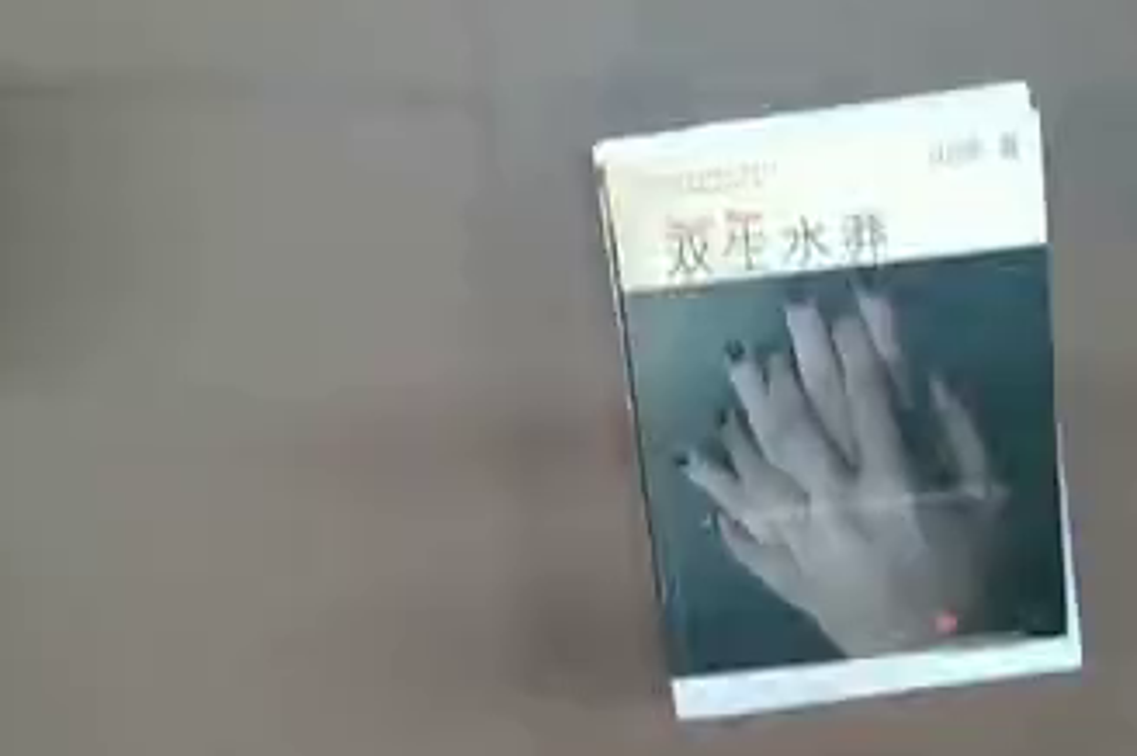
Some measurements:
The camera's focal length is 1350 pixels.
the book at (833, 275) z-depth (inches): 20.6
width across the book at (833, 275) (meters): 0.166
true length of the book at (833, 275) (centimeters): 23.4
